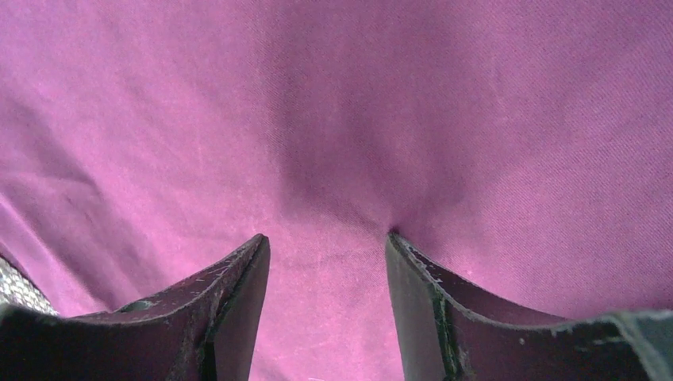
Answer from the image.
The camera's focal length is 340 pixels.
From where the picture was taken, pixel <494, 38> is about 10.4cm away.
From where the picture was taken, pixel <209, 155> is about 15.3cm away.
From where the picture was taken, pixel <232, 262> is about 10.5cm away.
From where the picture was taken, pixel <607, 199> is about 11.6cm away.
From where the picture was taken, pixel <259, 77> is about 13.1cm away.
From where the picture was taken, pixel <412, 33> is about 11.0cm away.
